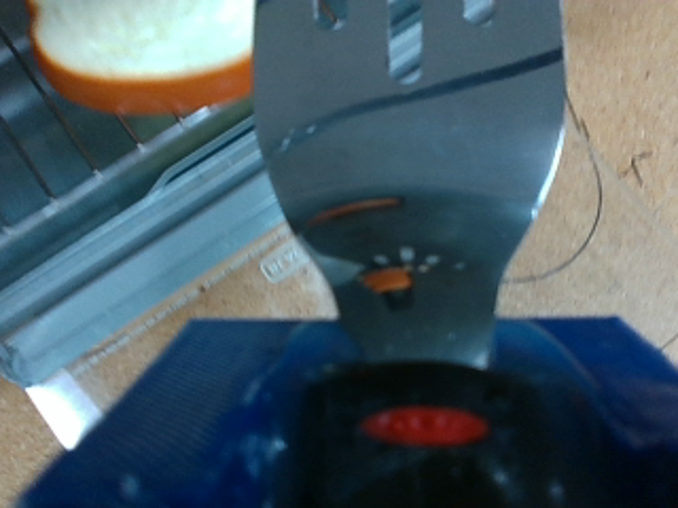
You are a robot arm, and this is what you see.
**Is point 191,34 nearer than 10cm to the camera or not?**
no

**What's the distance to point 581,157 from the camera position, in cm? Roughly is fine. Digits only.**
39

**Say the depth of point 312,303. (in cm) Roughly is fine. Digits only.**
36

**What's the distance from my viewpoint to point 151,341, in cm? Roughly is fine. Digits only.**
33

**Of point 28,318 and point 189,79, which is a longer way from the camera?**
point 28,318

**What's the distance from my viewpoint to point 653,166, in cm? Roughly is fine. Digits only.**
39

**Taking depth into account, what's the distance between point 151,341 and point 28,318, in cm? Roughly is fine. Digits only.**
6

